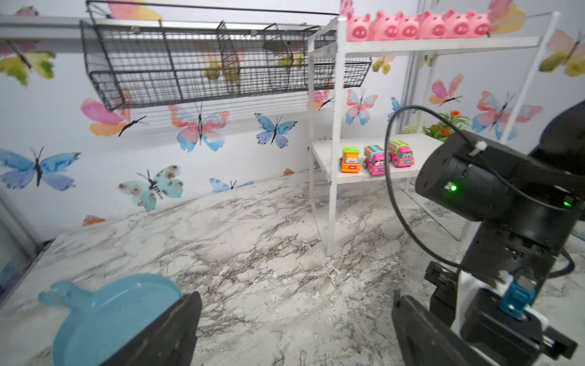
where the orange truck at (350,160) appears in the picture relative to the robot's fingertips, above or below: above
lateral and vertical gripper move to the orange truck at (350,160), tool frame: right: 8.8 centimeters, down: 2.6 centimeters
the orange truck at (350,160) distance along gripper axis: 24.7 centimeters
